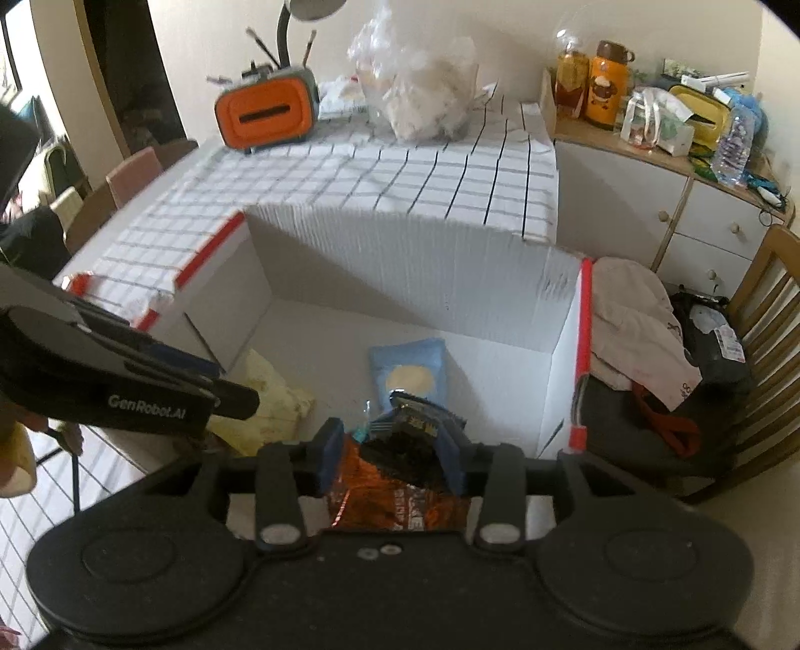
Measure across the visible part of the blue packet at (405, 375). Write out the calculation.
True span ≈ 5.7 cm
Edge pixels: (373, 378), (445, 372)
Apparent span = √((445 − 373)² + (378 − 372)²) = 72 px
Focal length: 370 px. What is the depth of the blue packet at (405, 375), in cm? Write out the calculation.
Distance from the camera = focal length × true span ÷ apparent span = 370 × 5.7 ÷ 72 = 29.3 cm
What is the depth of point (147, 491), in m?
0.064
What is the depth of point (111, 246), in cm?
50.7
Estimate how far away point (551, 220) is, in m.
0.422
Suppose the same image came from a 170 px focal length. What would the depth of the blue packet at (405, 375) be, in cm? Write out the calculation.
Distance from the camera = focal length × true span ÷ apparent span = 170 × 5.7 ÷ 72 = 13.5 cm
